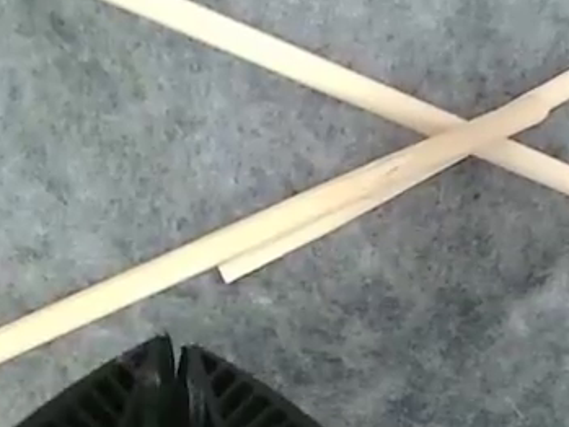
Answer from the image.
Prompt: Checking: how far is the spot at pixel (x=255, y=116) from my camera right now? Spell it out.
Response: fifteen centimetres

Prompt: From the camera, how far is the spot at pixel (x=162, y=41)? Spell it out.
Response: fourteen centimetres

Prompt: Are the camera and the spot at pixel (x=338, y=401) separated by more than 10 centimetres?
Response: yes

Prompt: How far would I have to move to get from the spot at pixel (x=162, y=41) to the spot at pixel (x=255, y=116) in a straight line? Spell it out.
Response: two centimetres

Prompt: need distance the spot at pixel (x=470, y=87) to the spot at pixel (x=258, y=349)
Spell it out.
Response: seven centimetres

